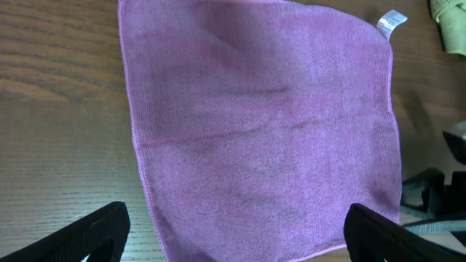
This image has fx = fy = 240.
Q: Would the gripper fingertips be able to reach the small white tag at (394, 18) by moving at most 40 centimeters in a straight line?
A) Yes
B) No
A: A
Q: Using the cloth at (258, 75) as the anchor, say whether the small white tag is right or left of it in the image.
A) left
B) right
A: B
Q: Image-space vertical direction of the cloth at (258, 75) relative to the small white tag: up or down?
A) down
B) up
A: A
